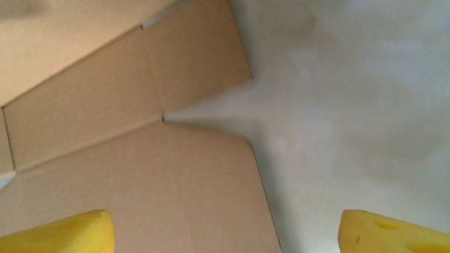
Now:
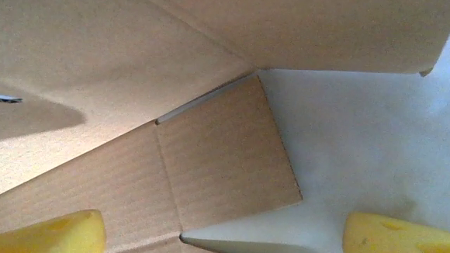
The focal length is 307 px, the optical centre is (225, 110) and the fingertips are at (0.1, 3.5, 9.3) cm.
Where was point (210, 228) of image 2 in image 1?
[185, 110]
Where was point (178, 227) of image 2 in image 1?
[160, 111]
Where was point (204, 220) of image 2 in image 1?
[180, 103]
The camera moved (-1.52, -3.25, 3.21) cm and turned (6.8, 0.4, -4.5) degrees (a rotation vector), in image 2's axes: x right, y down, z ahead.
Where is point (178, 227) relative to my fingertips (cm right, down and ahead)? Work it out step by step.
Same point in image 1: (160, 111)
Lens distortion: small
Corrected for the turn = (160, 111) rotated by (-6.8, -0.4, 4.5) degrees = (156, 142)
Shift in y = 142 − 227 = -85 px
Pixels from centre = 142 − 110 = 32 px
Depth = (focal length × move down − pixels from centre × move ahead) / shift = (307 × (-3.25) − 32 × 3.21) / (-85) = (-997.75 − 102.72) / (-85) = -1100.47 / (-85) = 12.9 cm
Right of the camera = (x − centre x) × depth / focal length = (178 − 225) × 12.9 / 307 = -2.0 cm
Down from the camera = (y − centre y) × depth / focal length = (227 − 110) × 12.9 / 307 = 4.9 cm
Offset = (right, down, depth) − fingertips = (-2.0, 4.9, 12.9) − (0.1, 3.5, 9.3) = (-2.1, 1.4, 3.6) cm
Would the fingertips close on that exact spot? no
